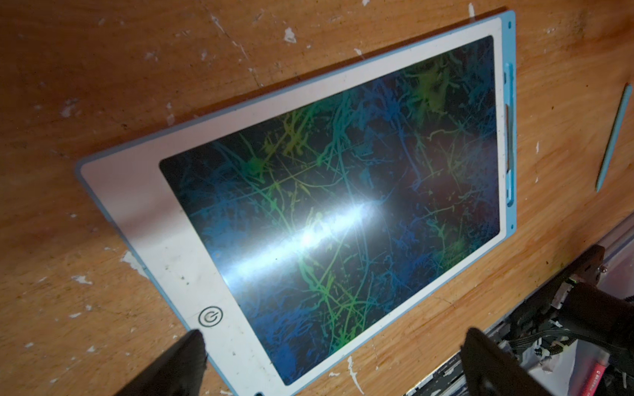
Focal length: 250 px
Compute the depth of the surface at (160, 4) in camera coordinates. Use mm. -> 114 millimetres.
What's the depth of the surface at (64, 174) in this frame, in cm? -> 11.7 centimetres.
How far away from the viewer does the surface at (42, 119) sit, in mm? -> 110 millimetres.
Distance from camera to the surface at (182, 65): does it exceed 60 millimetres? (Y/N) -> Y.
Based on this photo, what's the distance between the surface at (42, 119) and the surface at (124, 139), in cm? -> 2.7 centimetres.
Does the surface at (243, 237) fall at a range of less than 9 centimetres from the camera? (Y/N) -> N.
